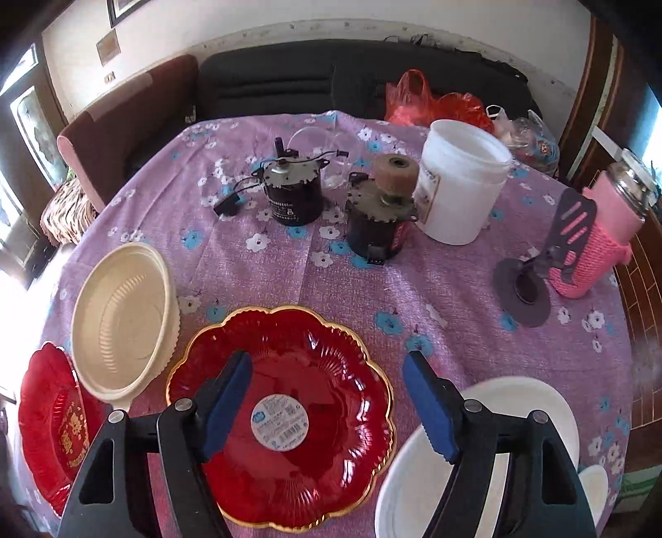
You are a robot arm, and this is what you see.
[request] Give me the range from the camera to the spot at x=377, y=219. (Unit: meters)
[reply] 0.19 meters.
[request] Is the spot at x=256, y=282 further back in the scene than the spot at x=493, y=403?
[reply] Yes.
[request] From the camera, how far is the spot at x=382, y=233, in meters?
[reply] 0.20 meters.
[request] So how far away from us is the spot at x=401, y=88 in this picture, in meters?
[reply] 0.65 meters.
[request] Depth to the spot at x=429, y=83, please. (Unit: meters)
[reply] 0.78 meters.
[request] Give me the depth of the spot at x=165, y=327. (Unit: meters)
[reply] 0.15 meters.
